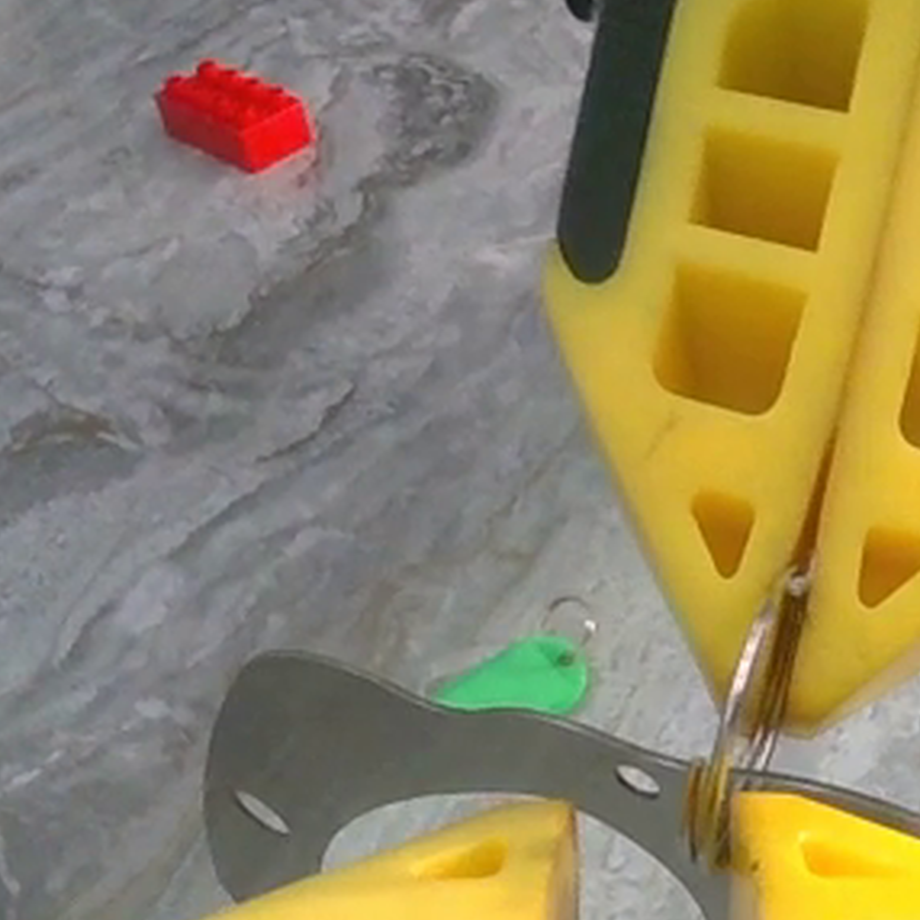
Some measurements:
Input: Which of the red block located at <242, 120> or the green tag located at <535, 673> has the larger y coordinate if y increases downward in the image?
[A] the red block [B] the green tag
Output: [B] the green tag
Input: If objects in the photo were listed from top to bottom, which of the green tag located at <535, 673> or the red block located at <242, 120> would come earlier?
[A] the green tag [B] the red block
Output: [B] the red block
Input: Suppose a fan blew on the red block located at <242, 120> from the side that faces the centre of the picture. Which way would it get pushed, right or left?
[A] right [B] left
Output: [B] left
Input: After rotating the frame by 180°, which direction from the green tag located at <535, 673>, right or left, would you look to find the red block located at <242, 120>?
[A] left [B] right
Output: [B] right
